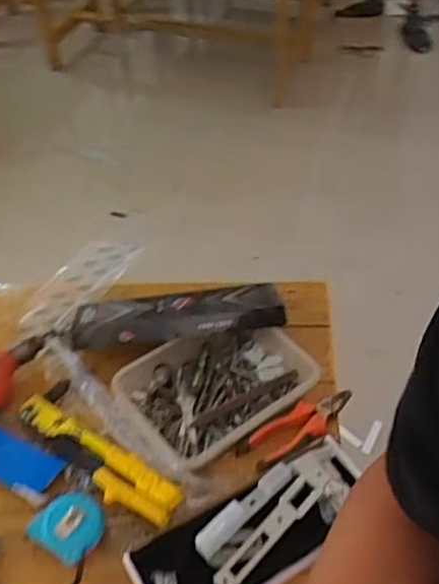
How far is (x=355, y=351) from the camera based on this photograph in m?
1.70

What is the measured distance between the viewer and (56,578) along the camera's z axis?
26.92 inches

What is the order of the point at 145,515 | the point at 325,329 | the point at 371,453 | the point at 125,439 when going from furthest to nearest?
the point at 371,453 > the point at 325,329 > the point at 125,439 > the point at 145,515

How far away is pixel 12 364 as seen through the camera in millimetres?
840

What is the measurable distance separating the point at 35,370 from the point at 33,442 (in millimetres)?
180

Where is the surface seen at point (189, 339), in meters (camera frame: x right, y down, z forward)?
(-0.039, 0.064, 0.849)

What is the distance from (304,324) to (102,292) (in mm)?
309

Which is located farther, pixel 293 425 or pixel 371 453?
pixel 371 453

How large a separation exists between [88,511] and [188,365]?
0.734ft

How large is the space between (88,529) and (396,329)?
4.056 ft

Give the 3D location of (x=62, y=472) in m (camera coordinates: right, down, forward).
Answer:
(-0.188, 0.217, 0.767)

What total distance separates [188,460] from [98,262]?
0.39 metres

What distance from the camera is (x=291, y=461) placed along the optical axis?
0.74 metres

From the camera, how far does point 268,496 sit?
722 millimetres

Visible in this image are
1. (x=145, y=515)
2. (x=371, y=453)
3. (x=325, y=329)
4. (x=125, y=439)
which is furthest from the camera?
(x=371, y=453)

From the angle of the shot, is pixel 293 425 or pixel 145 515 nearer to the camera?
pixel 145 515

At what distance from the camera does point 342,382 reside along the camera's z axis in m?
1.67

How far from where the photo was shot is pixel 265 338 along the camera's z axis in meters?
0.87

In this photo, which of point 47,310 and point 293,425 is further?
point 47,310

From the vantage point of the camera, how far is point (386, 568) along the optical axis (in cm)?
42.8

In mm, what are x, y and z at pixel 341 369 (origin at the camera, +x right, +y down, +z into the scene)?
(323, 205, 1679)

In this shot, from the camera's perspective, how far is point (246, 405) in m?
0.81

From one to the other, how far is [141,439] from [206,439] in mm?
78
